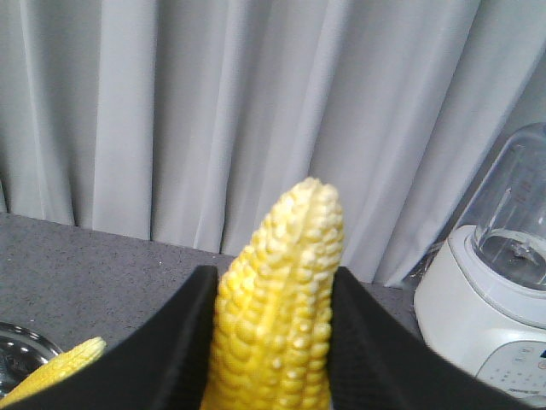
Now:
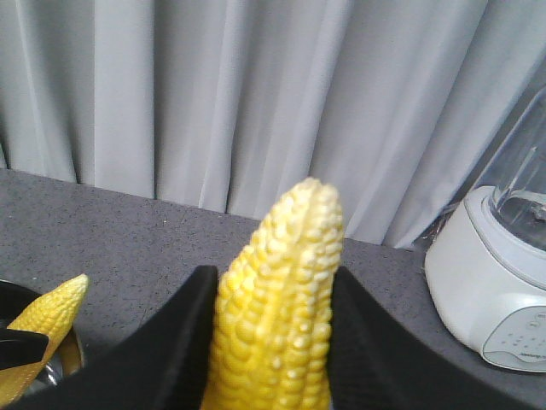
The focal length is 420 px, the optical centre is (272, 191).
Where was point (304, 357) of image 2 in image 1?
moved
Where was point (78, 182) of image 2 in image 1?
[77, 225]
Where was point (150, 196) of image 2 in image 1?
[146, 238]
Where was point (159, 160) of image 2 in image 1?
[155, 202]
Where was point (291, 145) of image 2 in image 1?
[282, 187]
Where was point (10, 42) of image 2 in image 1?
[17, 93]
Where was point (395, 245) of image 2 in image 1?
[385, 283]
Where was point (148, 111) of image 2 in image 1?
[147, 156]
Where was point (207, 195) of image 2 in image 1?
[202, 233]
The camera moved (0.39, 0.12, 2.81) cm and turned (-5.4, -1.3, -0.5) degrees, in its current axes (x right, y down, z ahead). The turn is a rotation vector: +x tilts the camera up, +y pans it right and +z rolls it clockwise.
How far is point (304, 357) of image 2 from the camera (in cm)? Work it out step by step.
Same point in image 1: it moved, so can't triangulate
Estimated depth ≈ 10.1 cm
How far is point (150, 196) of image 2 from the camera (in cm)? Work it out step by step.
Same point in image 1: (146, 238)
Lens distortion: small
Without the rotation = (146, 238) rotated by (5.4, 1.3, 0.5) degrees = (157, 197)
Parallax in x = 157 - 150 = 7 px, too small to triangulate
Estimated depth ≈ 68.9 cm
